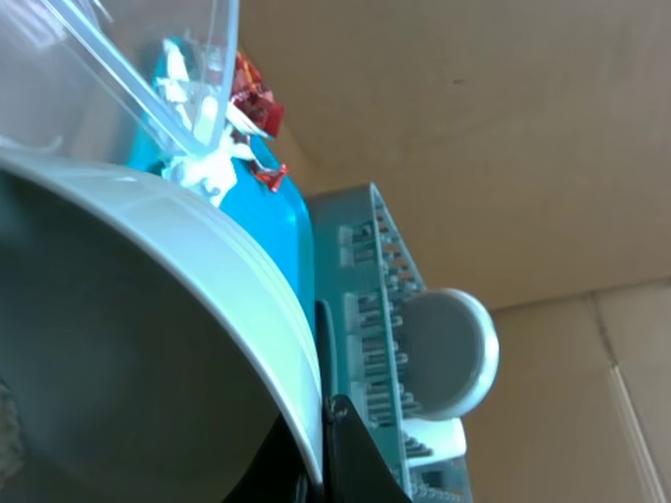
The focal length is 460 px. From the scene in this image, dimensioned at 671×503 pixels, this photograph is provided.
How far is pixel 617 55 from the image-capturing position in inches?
24.16

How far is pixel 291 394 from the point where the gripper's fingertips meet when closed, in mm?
31

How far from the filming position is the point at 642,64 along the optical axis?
628 millimetres

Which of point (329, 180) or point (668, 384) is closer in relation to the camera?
point (329, 180)

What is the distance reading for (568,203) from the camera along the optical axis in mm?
865

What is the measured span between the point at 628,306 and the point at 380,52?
94.9 cm

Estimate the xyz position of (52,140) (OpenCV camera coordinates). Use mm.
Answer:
(-160, -63, 248)

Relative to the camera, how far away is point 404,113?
67.6 centimetres

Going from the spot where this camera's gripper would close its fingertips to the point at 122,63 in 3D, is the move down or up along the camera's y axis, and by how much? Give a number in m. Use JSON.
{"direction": "up", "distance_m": 0.107}

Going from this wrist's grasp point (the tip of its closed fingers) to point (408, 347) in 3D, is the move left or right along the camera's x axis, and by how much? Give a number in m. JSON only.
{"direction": "right", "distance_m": 0.109}

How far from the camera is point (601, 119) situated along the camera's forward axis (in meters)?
0.702

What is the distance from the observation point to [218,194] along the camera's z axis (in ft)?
1.187

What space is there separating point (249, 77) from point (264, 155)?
0.420 ft

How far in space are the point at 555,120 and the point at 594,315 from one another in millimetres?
662

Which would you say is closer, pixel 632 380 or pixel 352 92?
pixel 352 92

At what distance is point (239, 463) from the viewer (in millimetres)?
118

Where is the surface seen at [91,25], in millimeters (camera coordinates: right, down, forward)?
(-88, -82, 160)

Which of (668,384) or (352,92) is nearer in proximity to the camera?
(352,92)

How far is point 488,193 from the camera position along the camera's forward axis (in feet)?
2.728

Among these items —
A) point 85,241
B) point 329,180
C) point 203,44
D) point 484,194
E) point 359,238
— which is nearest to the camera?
point 85,241

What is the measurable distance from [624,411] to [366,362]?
0.846m

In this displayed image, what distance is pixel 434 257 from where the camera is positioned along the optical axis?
0.998 meters

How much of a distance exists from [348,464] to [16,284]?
10.1 centimetres

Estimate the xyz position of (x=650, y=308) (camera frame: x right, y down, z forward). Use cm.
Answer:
(76.7, 13.8, 112.3)

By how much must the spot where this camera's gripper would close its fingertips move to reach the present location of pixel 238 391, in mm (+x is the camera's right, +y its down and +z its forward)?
(-20, 2, 19)

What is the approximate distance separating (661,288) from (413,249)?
67.0 cm

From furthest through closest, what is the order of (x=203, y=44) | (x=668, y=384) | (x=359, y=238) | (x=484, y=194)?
(x=668, y=384), (x=484, y=194), (x=359, y=238), (x=203, y=44)
